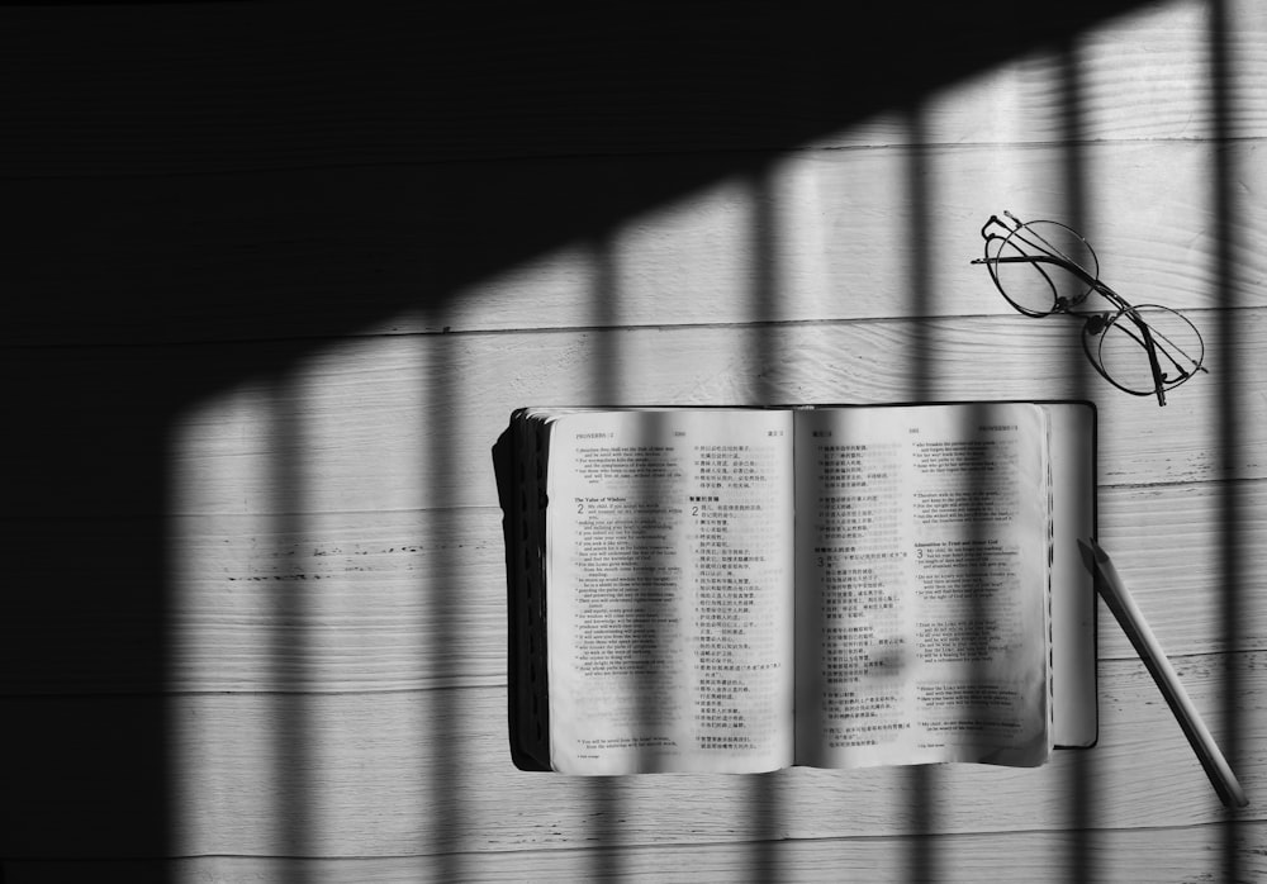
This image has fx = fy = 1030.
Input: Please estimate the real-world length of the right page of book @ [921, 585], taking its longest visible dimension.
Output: around 0.185 m
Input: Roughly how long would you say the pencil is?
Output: around 0.159 m
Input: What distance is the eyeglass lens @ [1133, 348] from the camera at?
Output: around 0.536 m
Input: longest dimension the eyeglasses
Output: around 0.132 m
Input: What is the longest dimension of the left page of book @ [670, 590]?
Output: around 0.186 m
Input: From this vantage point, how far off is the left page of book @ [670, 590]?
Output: around 0.533 m
